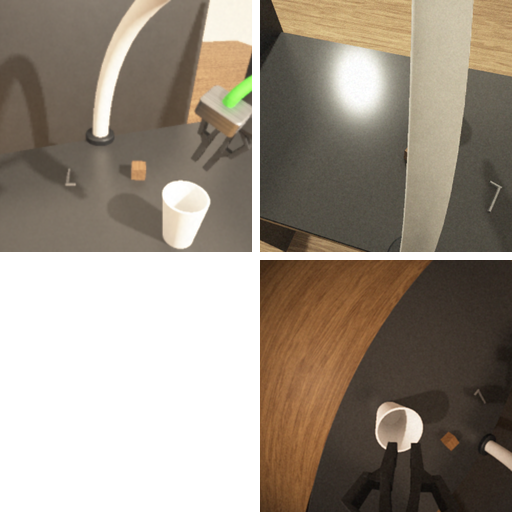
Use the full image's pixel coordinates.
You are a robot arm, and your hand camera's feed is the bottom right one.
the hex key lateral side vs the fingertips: right
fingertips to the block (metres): 0.28
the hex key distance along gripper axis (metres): 0.30
